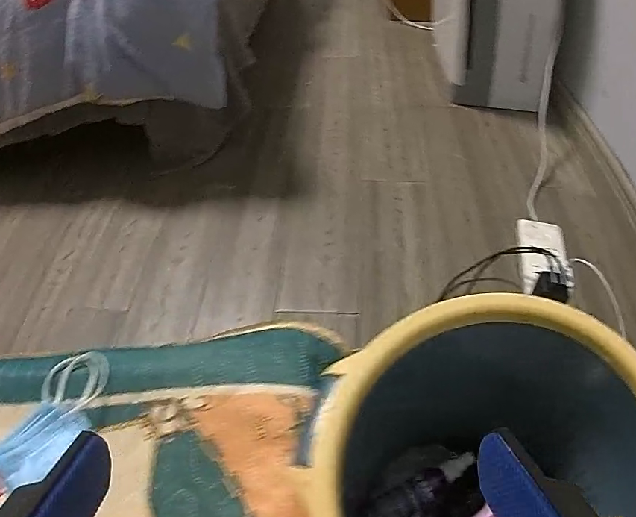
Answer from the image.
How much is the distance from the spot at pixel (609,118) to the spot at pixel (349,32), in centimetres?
92.0 centimetres
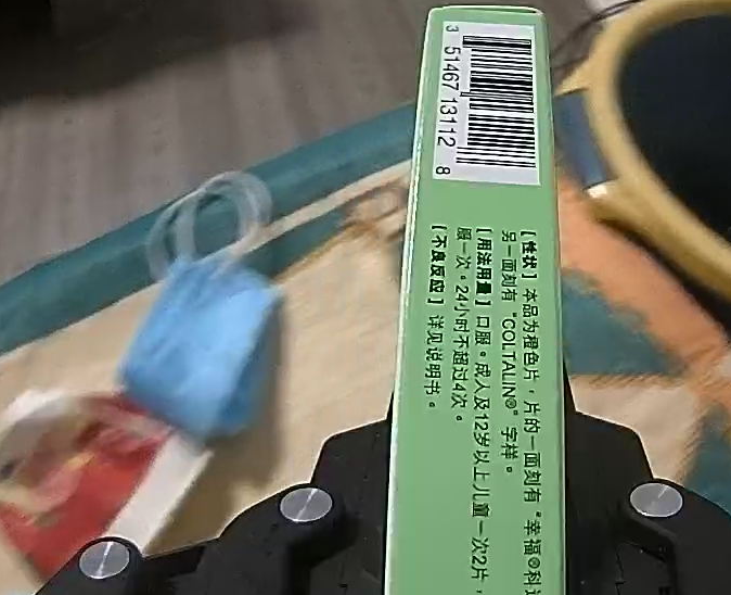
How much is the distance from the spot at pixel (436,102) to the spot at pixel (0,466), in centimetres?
23.7 centimetres
